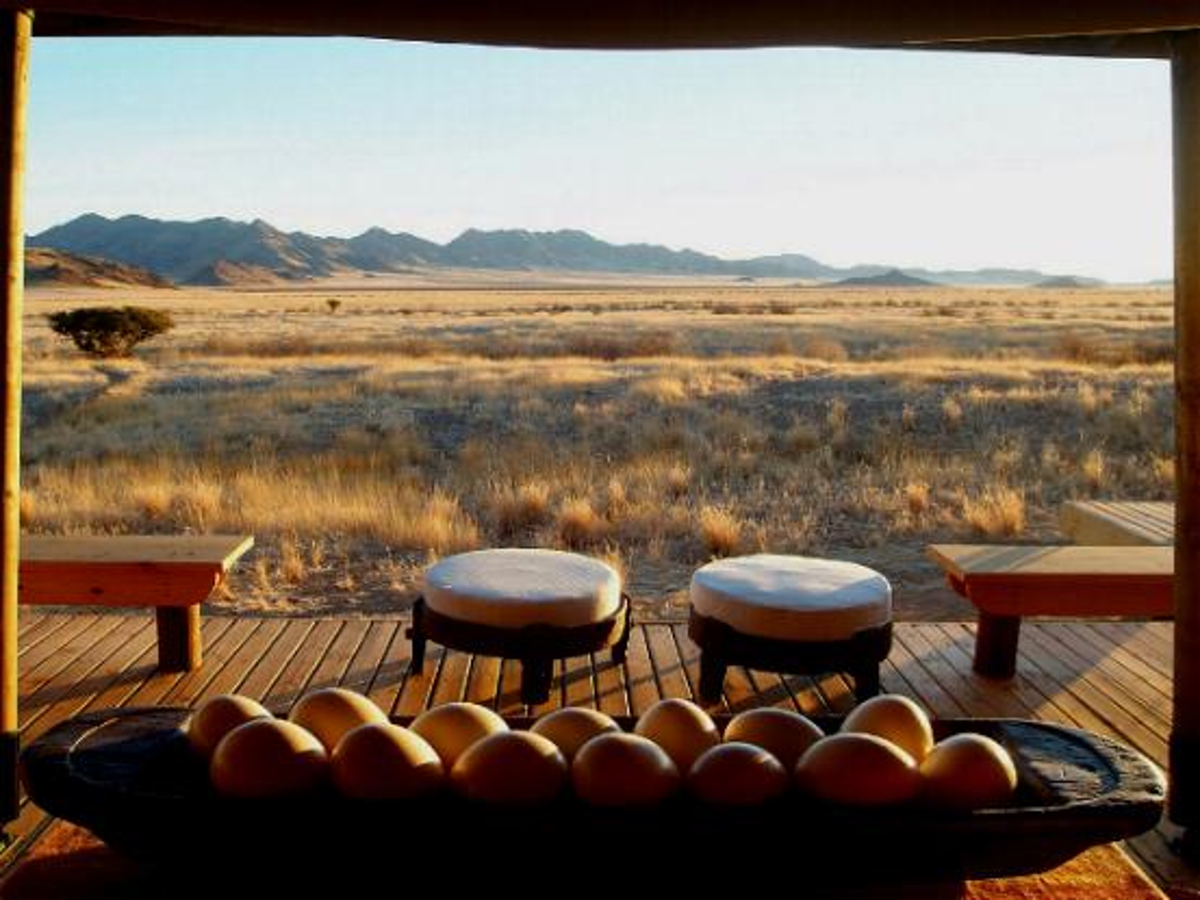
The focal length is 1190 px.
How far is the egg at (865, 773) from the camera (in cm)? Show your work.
Endpoints: (796, 767), (920, 778)
Physical size: about 19.3 cm
Size in pixels = sqrt((920 - 796)^2 + (778 - 767)^2) = 124 px
Depth = focal length * physical size / size in pixels = 1190 * 19.3 / 124 = 185.2 cm
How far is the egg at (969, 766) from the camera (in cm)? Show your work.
Endpoints: (919, 770), (1017, 770)
Physical size: about 15.3 cm
Size in pixels = 1017 - 919 = 98 px
Depth = focal length * physical size / size in pixels = 1190 * 15.3 / 98 = 185.8 cm
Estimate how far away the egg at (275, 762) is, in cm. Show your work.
Endpoints: (208, 764), (328, 758)
Physical size: about 18.3 cm
Size in pixels = sqrt((328 - 208)^2 + (764 - 758)^2) = 120 px
Depth = focal length * physical size / size in pixels = 1190 * 18.3 / 120 = 181.5 cm
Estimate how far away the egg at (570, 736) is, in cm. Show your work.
Endpoints: (529, 729), (621, 729)
Physical size: about 15.8 cm
Size in pixels = 621 - 529 = 92 px
Depth = focal length * physical size / size in pixels = 1190 * 15.8 / 92 = 204.4 cm
